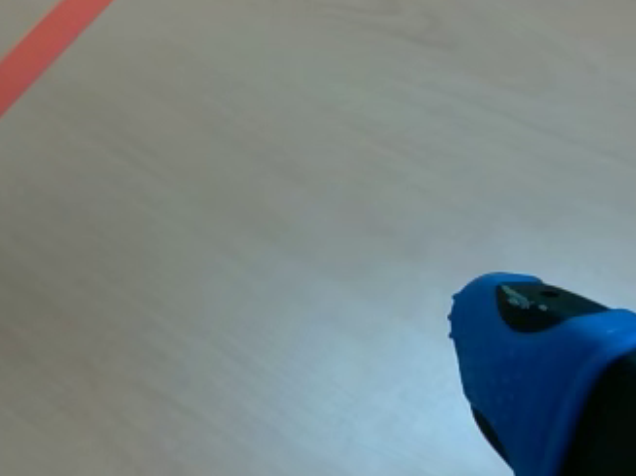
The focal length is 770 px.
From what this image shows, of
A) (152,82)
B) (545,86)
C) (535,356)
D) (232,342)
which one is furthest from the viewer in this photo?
(545,86)

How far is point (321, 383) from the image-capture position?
30.1 cm

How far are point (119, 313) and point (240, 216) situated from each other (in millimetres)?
68

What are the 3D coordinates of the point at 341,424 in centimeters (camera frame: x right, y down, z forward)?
(0.9, 7.2, 29.5)

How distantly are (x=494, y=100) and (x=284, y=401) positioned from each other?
0.19 meters

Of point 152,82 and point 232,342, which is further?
point 152,82

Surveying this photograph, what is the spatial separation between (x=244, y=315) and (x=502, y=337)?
214 millimetres

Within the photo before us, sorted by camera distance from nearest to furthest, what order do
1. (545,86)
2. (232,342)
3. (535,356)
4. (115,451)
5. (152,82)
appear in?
1. (535,356)
2. (115,451)
3. (232,342)
4. (152,82)
5. (545,86)

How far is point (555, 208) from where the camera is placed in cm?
36.2

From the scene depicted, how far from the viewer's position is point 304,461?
28.5 centimetres

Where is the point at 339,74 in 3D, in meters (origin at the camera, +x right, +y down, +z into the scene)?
(0.009, -0.078, 0.377)

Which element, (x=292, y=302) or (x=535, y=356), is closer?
(x=535, y=356)

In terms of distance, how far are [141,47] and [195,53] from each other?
0.086 feet

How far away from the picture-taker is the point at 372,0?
0.40 m

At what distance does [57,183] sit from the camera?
320 mm

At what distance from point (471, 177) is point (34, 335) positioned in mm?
206

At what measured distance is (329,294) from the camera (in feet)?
1.05

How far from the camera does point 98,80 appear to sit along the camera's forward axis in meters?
0.35

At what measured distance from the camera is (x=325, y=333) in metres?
0.31

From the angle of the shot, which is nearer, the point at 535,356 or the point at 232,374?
the point at 535,356

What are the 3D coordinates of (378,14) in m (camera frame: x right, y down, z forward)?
(0.029, -0.113, 0.399)

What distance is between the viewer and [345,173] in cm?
35.0

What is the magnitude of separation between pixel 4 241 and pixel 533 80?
0.868 ft
